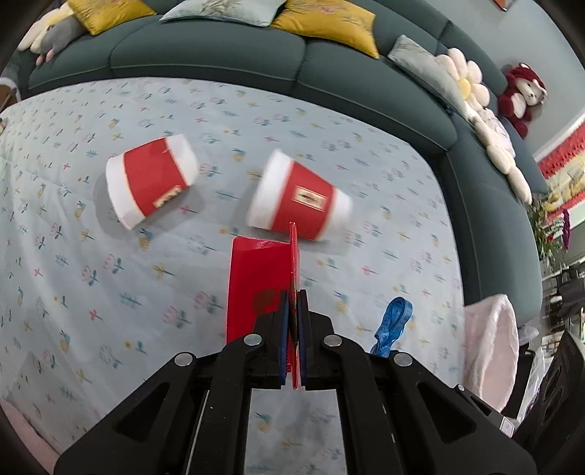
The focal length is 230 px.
(1) From the camera's viewpoint, is the surface at (428, 180) closer in than the surface at (477, 202)? Yes or no?
Solution: Yes.
(2) Need depth of the surface at (348, 311) from the camera. Report lengths in centimetres.
Solution: 20.7 centimeters.
(3) Report the depth value at the surface at (191, 323). Report lengths in centimetres.
Solution: 16.2 centimeters.
(4) Need the closer of the surface at (463, 98) and the surface at (274, 349) to the camera.
Solution: The surface at (274, 349).
(5) Compute the depth of the surface at (470, 118) in camera coordinates. Report lengths in centimetres.
Solution: 80.9 centimeters.
(6) how far is it the surface at (274, 349) to the surface at (477, 202)
Report lengths in centimetres.
Solution: 84.3 centimeters.
